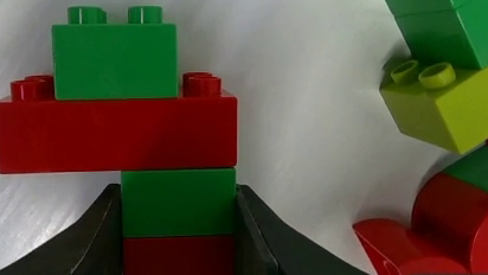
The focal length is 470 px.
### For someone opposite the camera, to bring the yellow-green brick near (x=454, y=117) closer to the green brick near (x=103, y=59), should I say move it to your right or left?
right

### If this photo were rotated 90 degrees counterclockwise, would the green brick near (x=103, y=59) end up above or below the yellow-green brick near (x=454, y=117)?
below

